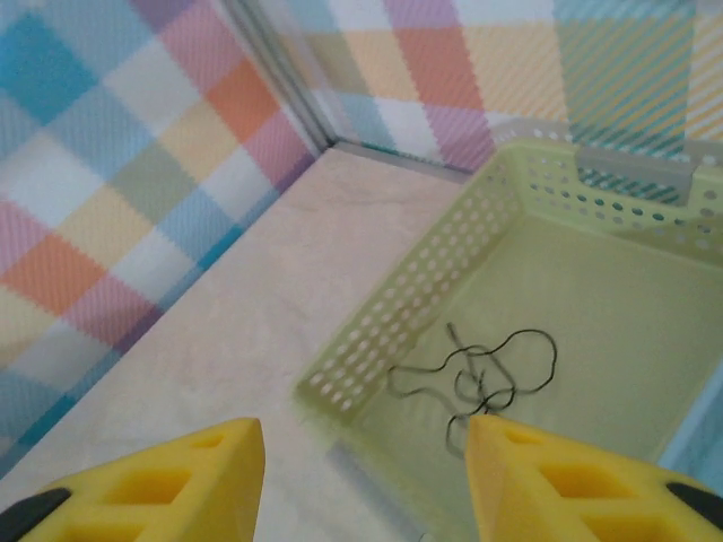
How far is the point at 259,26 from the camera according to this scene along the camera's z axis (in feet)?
1.961

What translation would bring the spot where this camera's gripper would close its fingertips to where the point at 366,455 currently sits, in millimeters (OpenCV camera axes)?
(5, 80, 186)

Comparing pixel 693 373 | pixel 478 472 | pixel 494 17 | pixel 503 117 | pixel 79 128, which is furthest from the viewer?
pixel 79 128

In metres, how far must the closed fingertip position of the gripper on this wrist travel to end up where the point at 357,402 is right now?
0.293

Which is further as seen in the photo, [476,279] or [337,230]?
[337,230]

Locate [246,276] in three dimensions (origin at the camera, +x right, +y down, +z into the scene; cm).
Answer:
(-14.4, 0.5, 58.3)

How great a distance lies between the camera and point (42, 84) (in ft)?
1.623

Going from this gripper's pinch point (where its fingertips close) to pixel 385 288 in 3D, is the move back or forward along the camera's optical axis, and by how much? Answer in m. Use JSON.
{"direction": "forward", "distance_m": 0.260}

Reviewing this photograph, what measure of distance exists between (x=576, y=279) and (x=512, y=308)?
0.185ft

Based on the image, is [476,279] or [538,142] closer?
[538,142]

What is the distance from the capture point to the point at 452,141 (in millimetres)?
511

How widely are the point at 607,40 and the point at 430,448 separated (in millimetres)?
316

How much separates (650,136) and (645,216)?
0.060 m

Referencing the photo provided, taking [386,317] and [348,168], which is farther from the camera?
[348,168]

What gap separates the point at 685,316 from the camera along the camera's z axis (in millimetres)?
308

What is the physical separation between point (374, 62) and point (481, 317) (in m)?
0.314

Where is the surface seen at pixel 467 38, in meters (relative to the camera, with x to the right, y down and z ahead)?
(0.096, -0.202, 0.382)

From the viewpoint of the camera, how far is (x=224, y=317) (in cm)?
55.1

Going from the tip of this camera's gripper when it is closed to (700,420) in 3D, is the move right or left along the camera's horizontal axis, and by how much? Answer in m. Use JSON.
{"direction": "right", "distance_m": 0.159}

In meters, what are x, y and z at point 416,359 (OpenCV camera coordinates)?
(0.052, 0.076, 0.388)

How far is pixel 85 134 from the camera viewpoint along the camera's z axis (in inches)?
21.14

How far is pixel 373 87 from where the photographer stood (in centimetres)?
54.0

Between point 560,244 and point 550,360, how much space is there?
113 mm

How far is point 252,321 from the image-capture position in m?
0.524

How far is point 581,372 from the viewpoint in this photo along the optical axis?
318 mm

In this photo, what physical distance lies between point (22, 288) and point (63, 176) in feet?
0.498

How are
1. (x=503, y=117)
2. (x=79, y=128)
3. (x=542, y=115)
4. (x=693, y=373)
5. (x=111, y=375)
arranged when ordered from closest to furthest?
(x=693, y=373), (x=542, y=115), (x=503, y=117), (x=79, y=128), (x=111, y=375)
